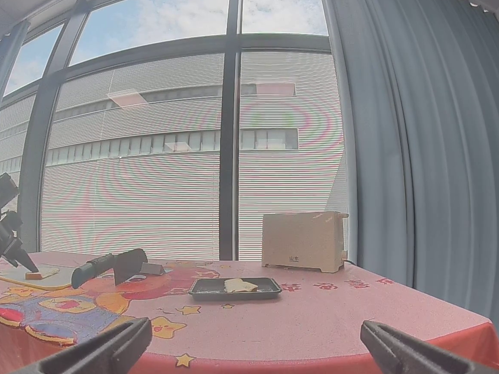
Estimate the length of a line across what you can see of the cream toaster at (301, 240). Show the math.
Actual size ~ 23.2 cm
Endpoints: (262, 240), (344, 242)
Size in the image = sqrt((344 - 262)**2 + (242 - 240)**2) = 82 px
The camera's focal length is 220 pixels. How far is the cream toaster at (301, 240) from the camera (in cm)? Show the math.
Distance from the camera = focal length * actual size / size in the image = 220 * 23.2 / 82 = 62.2 cm
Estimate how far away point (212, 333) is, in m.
0.24
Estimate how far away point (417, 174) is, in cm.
90.2
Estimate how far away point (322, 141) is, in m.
1.10
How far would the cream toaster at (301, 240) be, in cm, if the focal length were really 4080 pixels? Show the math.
Distance from the camera = focal length * actual size / size in the image = 4080 * 23.2 / 82 = 1154.3 cm
